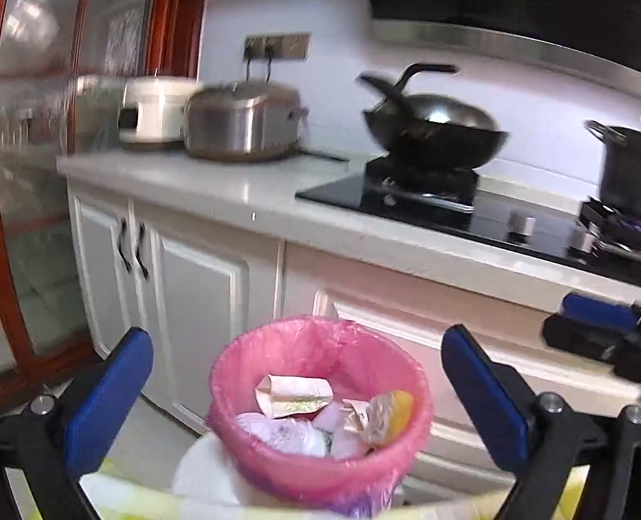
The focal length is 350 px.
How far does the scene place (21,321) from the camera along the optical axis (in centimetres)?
84.8

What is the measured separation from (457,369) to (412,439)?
0.235 metres

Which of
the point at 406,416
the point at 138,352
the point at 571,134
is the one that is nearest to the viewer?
the point at 138,352

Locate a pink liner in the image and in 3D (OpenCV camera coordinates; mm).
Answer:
(320,407), at (3, 210, 469)

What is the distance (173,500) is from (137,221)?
0.576 meters

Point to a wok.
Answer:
[436, 131]

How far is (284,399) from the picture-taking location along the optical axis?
1.503 ft

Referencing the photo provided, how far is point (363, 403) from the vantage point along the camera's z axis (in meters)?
0.417

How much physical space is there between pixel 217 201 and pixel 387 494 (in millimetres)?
456

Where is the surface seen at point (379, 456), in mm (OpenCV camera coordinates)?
(54, 174, 272)

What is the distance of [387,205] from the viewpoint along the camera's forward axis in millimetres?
534

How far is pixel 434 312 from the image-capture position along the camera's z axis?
441 millimetres

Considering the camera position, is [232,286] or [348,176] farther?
[348,176]

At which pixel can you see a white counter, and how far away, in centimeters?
(242, 200), 50.1 centimeters

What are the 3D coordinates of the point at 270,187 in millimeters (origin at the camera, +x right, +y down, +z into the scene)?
(-87, -127, 597)

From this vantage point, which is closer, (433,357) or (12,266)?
(433,357)

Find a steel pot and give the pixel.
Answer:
(640, 171)

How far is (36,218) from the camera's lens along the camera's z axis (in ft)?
2.888

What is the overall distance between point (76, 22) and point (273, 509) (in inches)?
53.39

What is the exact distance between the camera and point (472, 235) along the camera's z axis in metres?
0.437

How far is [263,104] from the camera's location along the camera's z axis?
76.4 cm
